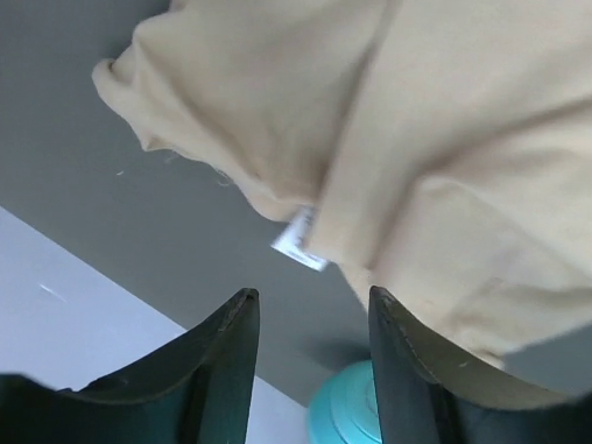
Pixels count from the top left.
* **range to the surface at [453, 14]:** 0.151 m
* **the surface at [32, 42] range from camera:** 0.236 m
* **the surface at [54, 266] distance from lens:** 0.381 m
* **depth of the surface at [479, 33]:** 0.151 m
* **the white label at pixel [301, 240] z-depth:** 0.233 m
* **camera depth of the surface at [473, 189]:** 0.190 m
